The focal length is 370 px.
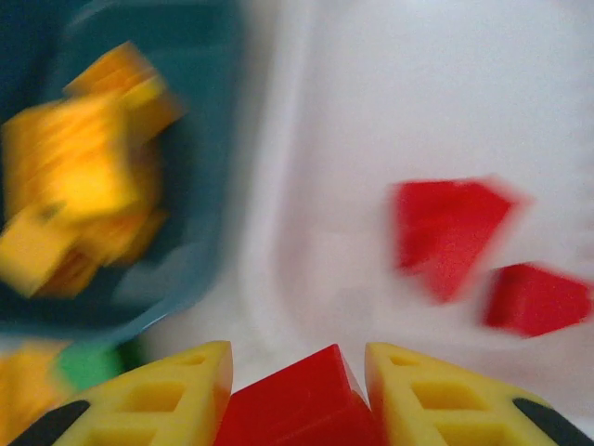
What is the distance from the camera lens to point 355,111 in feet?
0.705

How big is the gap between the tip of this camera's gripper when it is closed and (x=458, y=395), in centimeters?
3.8

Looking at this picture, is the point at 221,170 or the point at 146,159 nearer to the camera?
the point at 146,159

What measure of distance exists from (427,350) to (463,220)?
82 mm

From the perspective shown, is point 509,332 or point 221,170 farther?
point 221,170

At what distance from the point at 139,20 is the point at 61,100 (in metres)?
0.077

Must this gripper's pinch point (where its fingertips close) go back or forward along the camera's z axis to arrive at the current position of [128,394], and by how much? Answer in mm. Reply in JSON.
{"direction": "back", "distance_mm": 25}

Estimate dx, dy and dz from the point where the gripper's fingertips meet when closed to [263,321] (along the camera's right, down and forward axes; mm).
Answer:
(-18, 18, 107)

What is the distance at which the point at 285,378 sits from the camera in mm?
93

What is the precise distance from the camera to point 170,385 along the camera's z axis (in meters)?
0.070

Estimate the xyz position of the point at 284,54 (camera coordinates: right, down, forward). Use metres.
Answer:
(-0.005, -0.109, 0.233)

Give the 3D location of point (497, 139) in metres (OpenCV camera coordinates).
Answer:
(0.114, -0.047, 0.201)

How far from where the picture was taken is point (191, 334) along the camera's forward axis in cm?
20.4

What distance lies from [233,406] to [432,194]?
124mm

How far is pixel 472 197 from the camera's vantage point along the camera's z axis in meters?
0.140

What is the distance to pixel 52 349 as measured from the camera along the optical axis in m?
0.196

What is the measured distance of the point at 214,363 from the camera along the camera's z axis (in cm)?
7.7

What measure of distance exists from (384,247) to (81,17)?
261mm

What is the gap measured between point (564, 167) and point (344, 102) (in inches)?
4.88

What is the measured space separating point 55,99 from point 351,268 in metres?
0.226

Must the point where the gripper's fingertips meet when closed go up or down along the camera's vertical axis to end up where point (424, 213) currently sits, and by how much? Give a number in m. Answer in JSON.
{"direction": "up", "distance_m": 0.040}

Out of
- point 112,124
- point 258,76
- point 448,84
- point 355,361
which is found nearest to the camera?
point 112,124

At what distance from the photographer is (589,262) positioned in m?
0.179

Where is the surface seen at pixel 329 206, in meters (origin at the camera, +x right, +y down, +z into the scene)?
(0.021, -0.010, 0.204)

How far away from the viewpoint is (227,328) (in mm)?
201

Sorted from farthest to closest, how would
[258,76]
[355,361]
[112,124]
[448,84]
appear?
1. [258,76]
2. [448,84]
3. [355,361]
4. [112,124]
